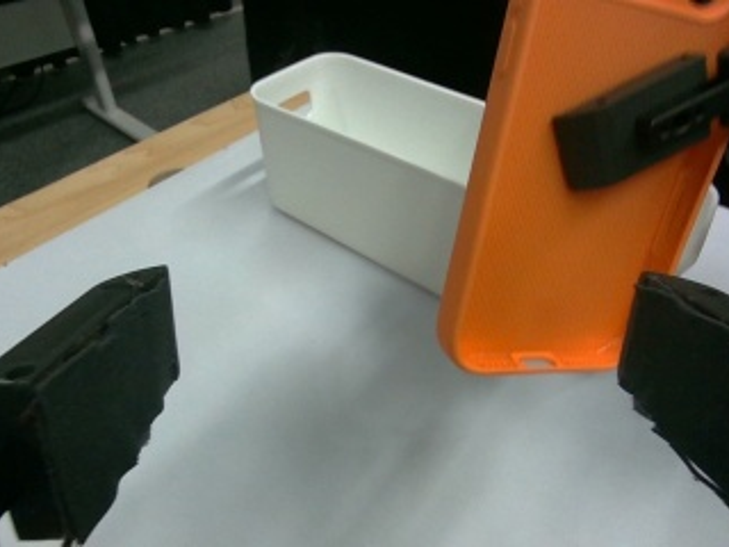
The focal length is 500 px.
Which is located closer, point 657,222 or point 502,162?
point 502,162

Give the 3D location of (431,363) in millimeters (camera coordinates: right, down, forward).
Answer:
(40, 53, 294)

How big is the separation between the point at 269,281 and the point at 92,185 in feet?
0.729

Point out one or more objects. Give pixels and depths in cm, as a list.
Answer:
- orange phone case (575, 229): 14.6 cm
- white rectangular bin (372, 160): 28.9 cm

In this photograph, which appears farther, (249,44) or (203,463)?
(249,44)

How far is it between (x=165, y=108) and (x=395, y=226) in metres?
1.785

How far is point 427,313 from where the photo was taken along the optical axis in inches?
12.65

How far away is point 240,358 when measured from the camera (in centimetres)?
28.9

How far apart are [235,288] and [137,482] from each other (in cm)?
13.2

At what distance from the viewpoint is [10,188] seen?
56.53 inches

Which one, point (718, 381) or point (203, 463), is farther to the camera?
point (203, 463)

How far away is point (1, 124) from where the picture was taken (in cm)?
166.7

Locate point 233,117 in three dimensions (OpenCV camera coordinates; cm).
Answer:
(-14.1, -16.8, 53.0)

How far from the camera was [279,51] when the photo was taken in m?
1.441

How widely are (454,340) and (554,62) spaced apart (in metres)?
0.077

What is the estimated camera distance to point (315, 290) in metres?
0.330

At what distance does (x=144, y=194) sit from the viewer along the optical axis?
0.394 meters

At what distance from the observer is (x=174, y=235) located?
14.25 inches
